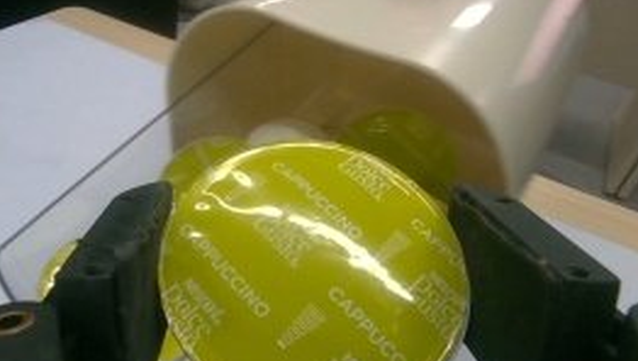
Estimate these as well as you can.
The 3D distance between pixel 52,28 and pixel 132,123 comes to 8.5 inches.
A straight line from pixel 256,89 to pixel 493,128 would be 4.6 inches long.
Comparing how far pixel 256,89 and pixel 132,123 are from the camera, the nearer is pixel 256,89.
